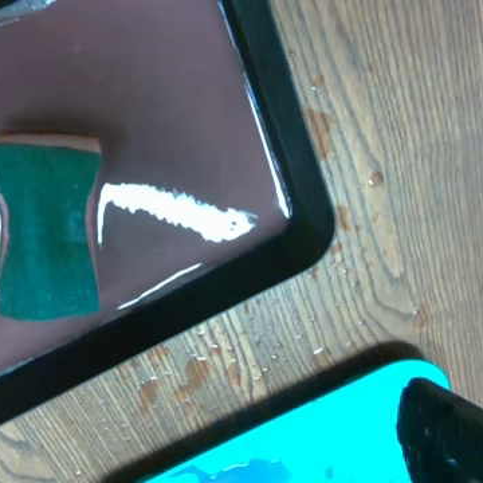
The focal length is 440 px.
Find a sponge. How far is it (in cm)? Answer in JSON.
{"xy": [43, 165], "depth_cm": 20.0}
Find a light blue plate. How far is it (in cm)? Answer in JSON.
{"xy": [326, 443], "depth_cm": 33.8}
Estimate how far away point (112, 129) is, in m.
0.23
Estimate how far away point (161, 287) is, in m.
0.26
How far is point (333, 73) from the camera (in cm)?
24.7
